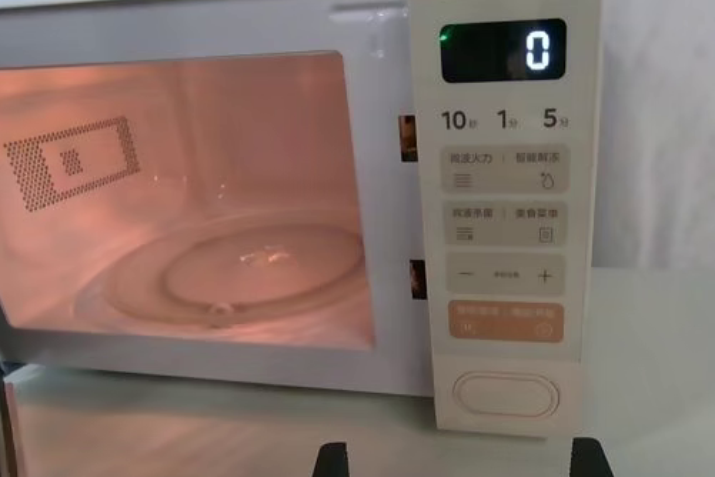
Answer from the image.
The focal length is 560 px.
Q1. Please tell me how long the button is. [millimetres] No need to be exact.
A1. 57 mm

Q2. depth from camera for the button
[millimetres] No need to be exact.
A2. 307 mm

